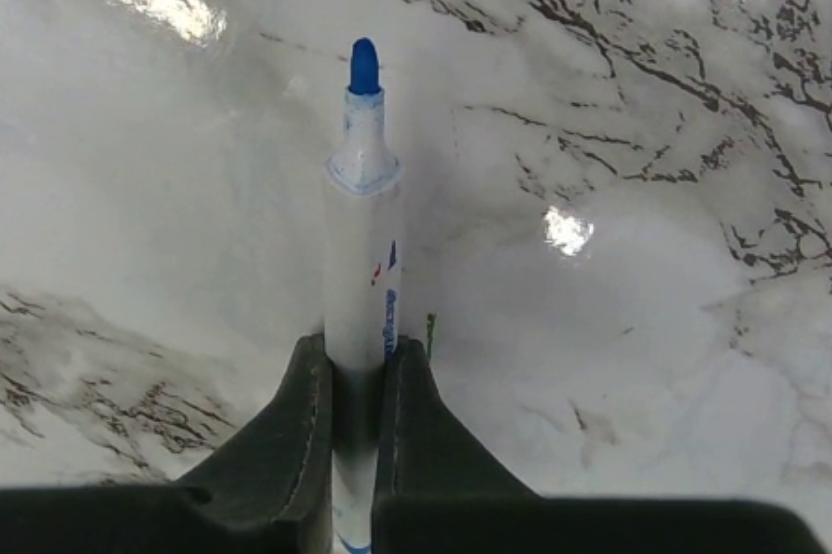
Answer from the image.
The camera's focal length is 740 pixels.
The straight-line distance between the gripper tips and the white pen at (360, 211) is 5 centimetres.
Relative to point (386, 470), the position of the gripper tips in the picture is higher.
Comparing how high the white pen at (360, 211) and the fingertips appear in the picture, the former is higher.
